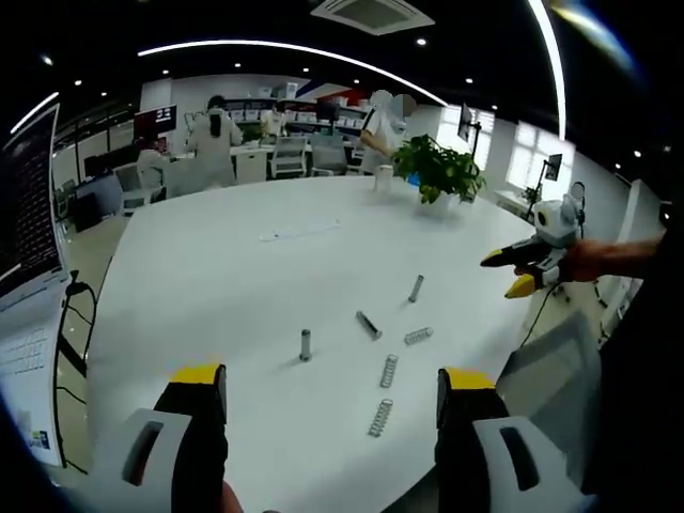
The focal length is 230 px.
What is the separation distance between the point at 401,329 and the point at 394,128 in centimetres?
161.0

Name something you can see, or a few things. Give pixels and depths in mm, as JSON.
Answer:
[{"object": "pins", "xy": [305, 344], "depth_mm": 271}]

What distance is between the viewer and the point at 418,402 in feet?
0.81

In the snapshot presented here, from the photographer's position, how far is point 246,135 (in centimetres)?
293.3

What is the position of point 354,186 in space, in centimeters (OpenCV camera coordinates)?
(9.5, -42.3, 113.9)

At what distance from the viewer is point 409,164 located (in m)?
0.81

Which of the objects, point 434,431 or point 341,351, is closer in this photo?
point 434,431

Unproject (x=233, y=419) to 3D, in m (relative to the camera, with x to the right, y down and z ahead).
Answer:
(-0.122, 0.181, 0.203)

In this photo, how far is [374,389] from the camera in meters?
0.26

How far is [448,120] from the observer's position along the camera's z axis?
14.641 ft

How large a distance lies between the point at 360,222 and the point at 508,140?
18.368 ft

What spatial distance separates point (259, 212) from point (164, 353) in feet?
1.85

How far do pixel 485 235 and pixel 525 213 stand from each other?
245.0 cm

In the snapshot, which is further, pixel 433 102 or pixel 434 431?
pixel 433 102

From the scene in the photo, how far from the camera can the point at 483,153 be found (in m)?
4.13

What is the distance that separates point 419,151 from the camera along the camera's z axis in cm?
74.8

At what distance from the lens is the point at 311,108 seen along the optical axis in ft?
15.49

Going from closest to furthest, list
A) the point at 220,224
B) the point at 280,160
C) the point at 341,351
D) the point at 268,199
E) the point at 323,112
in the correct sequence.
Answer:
the point at 341,351 → the point at 220,224 → the point at 268,199 → the point at 280,160 → the point at 323,112
